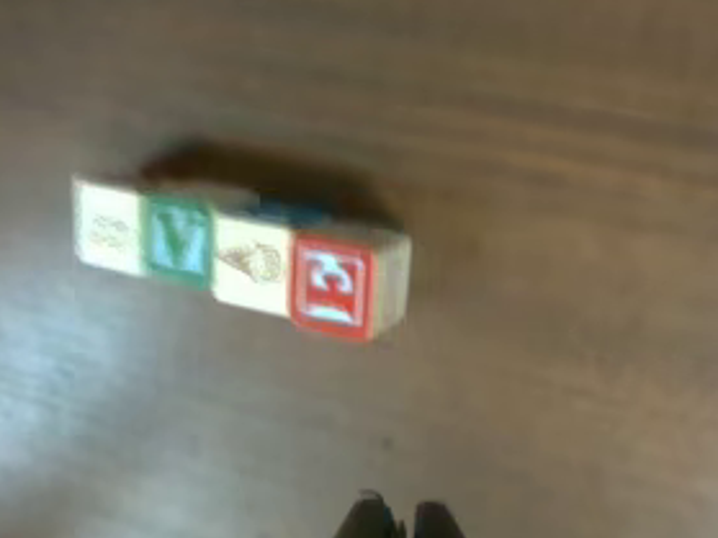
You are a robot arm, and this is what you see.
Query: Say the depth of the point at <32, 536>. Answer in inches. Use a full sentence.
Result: From the viewpoint of this photo, the point at <32, 536> is 16.1 in away.
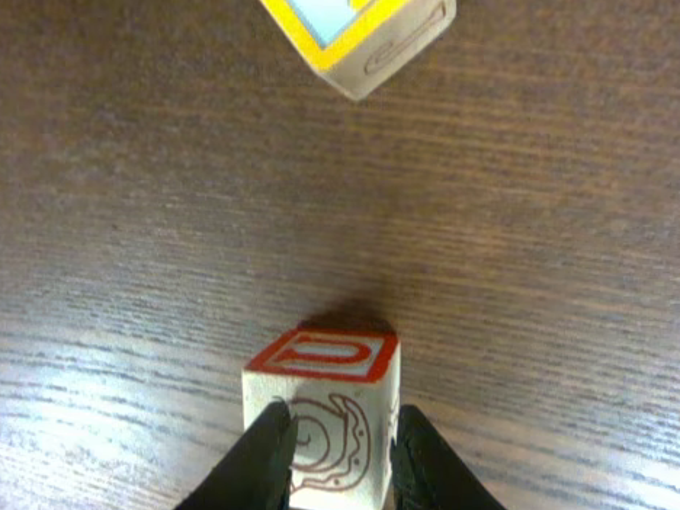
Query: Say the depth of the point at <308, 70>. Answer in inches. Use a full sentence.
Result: From the viewpoint of this photo, the point at <308, 70> is 4.6 in away.
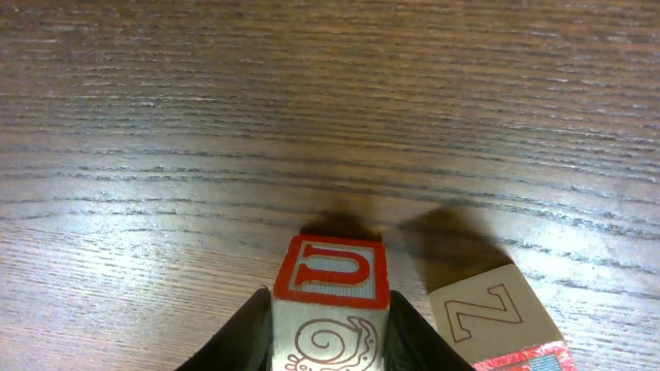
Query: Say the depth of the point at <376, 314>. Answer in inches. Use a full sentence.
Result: From the viewpoint of this photo, the point at <376, 314> is 3.1 in away.
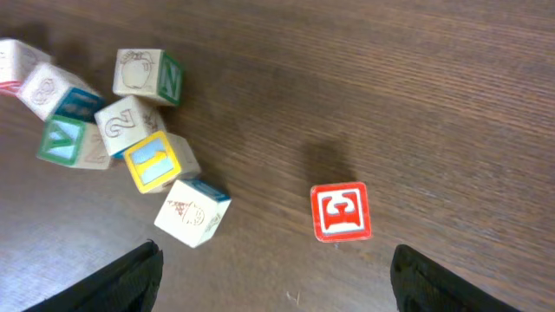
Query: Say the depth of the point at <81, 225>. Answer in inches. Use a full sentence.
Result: From the viewpoint of this photo, the point at <81, 225> is 8.2 in away.
